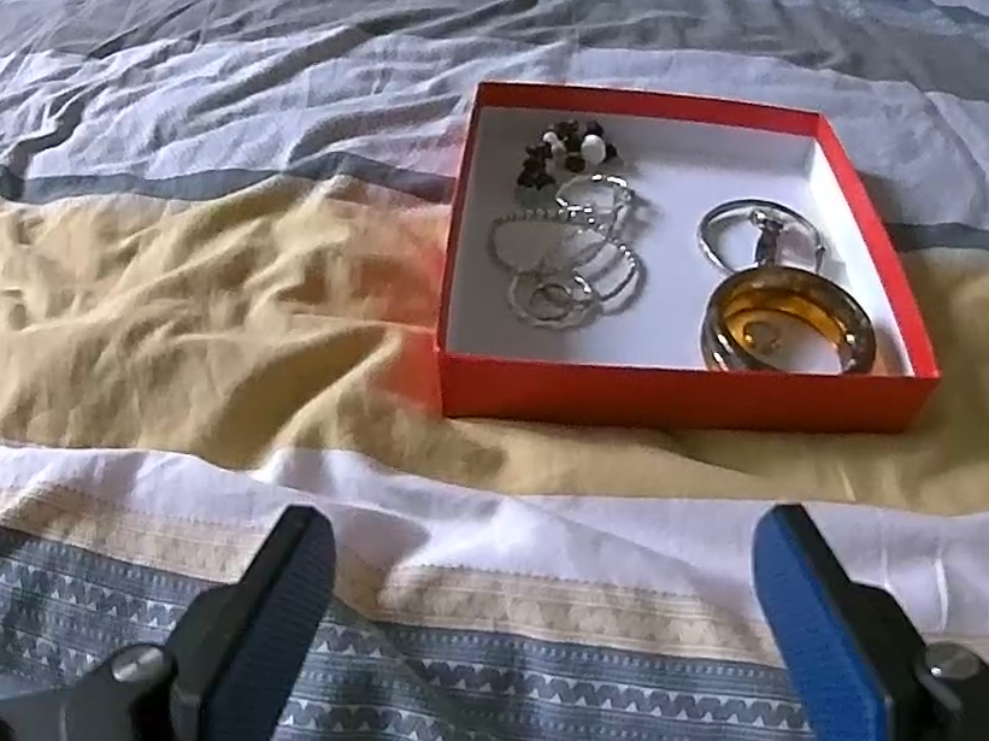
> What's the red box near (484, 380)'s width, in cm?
About 22.0 cm across.
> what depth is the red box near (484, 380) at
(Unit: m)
Maybe 0.271 m.
